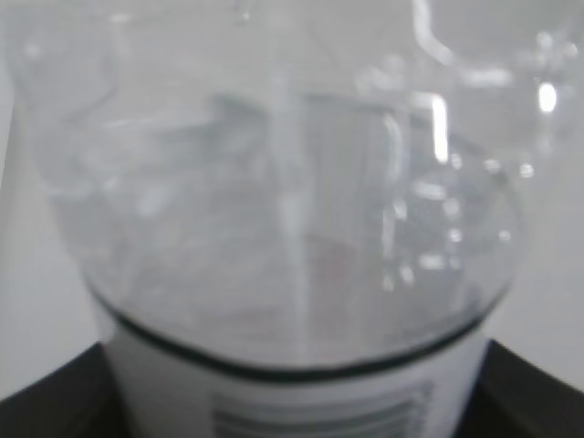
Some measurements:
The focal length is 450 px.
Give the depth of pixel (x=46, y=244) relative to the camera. Its depth is about 39.0 centimetres.
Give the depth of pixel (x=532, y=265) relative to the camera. Its depth is about 28.5 centimetres.
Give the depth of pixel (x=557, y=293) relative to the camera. Its depth is about 26.7 centimetres.
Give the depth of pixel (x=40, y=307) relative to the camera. Its depth is about 37.8 centimetres.
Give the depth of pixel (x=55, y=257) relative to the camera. Its depth is about 38.7 centimetres.
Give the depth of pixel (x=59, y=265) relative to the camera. Its depth is about 38.5 centimetres.
